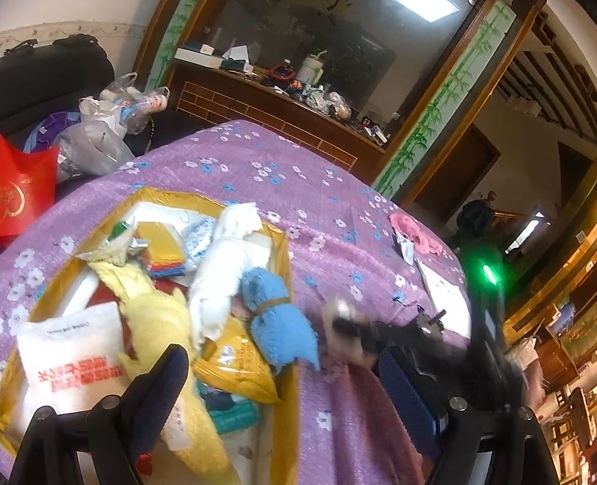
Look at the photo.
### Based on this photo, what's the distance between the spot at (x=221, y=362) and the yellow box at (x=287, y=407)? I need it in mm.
My estimate is 56 mm.

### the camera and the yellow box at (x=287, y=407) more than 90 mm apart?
Yep.

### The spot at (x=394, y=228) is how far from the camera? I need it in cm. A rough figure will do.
It's roughly 68 cm from the lens.

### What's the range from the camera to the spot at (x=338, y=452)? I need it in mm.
Approximately 183 mm.

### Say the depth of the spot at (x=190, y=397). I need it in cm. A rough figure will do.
About 13 cm from the camera.

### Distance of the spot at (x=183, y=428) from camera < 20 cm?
Yep.

